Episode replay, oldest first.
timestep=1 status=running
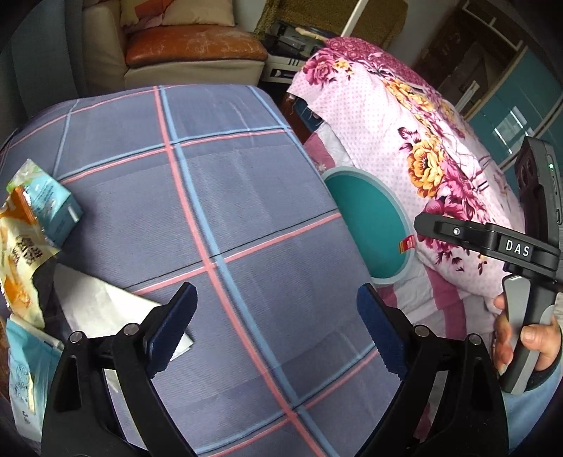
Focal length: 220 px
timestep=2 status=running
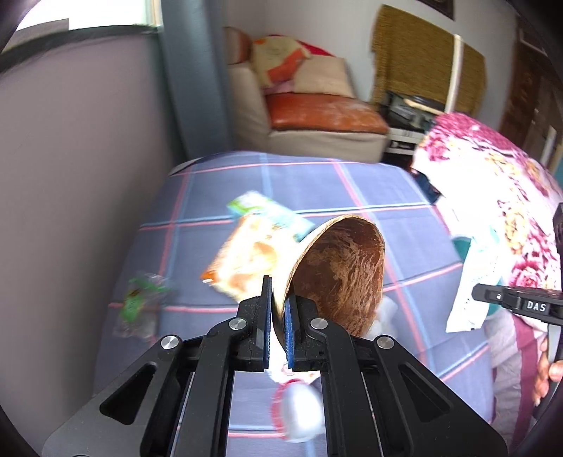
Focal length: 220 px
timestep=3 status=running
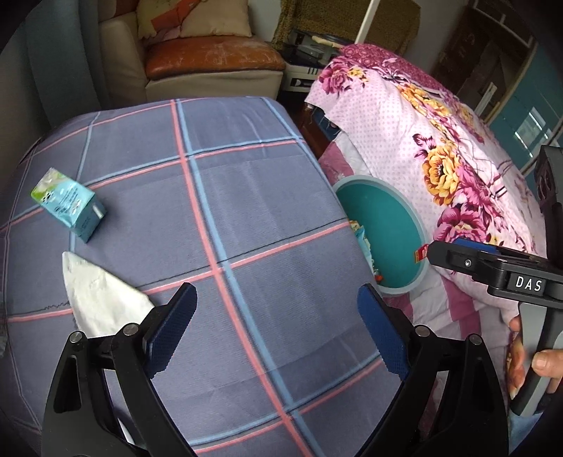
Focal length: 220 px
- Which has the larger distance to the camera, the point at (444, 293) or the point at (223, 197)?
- the point at (444, 293)
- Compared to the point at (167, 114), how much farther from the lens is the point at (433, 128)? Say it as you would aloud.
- seven centimetres
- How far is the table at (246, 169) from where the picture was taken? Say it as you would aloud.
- twenty-six centimetres
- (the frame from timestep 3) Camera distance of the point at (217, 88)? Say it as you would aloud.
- seventy-eight centimetres
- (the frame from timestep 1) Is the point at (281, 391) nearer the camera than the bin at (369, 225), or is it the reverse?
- the point at (281, 391)
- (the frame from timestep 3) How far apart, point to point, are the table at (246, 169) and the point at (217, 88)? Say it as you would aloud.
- seventy-eight centimetres
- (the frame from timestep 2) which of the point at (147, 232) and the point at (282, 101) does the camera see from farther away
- the point at (282, 101)
